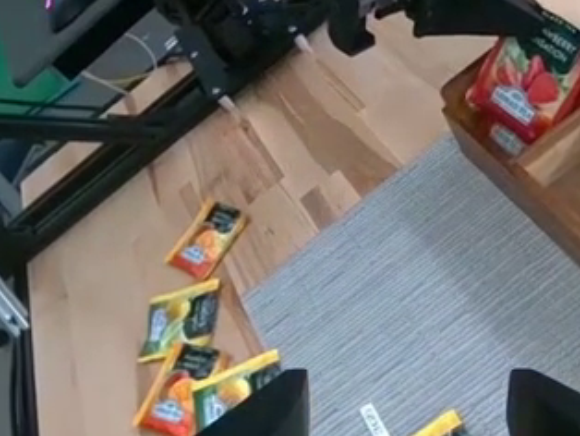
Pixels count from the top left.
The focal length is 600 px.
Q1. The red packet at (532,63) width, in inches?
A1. It measures about 2.6 in.

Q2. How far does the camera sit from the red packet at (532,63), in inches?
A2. 14.8 in or so.

